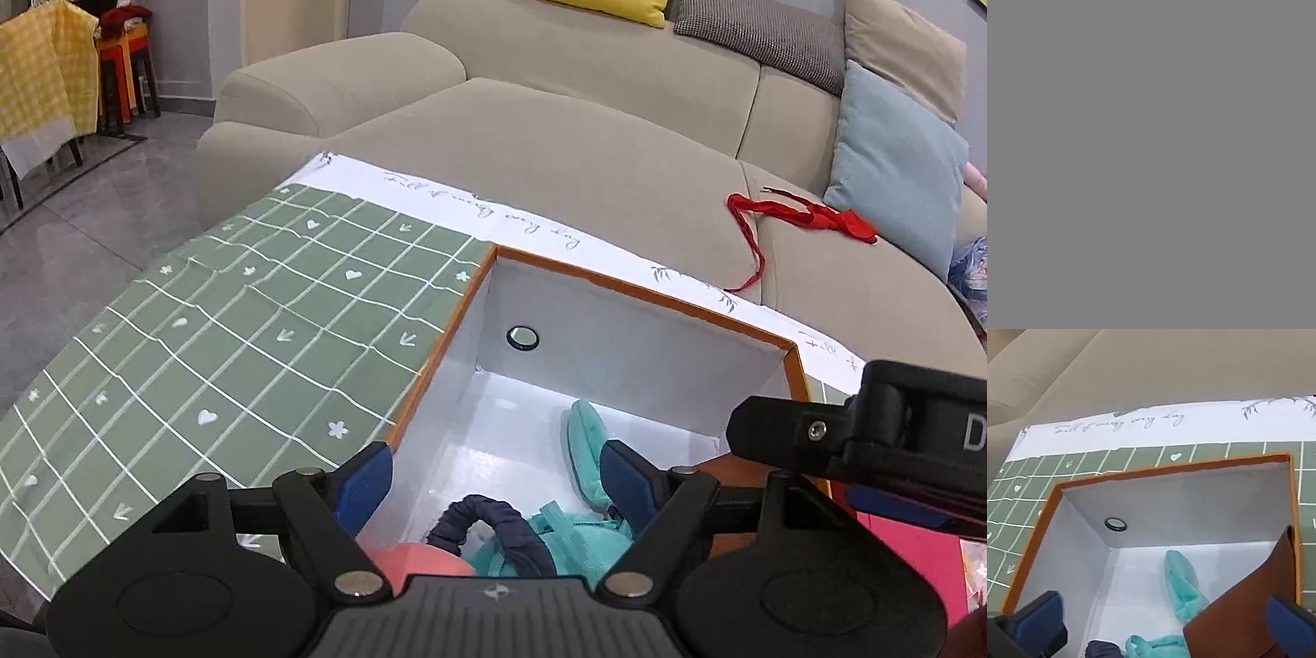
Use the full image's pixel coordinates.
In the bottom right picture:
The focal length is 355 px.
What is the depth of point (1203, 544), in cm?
34.8
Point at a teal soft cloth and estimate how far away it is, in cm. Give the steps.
Position in the image: (1184, 587)
Opposite edges: (1166, 592), (1197, 578)
Apparent span = sqrt((1197 - 1166)**2 + (592 - 578)**2) = 34 px
Physical span ~ 3.0 cm
Depth = focal length * physical span / apparent span = 355 * 3.0 / 34 = 31.3 cm
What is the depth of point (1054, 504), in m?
0.308
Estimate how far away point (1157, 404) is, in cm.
56.3
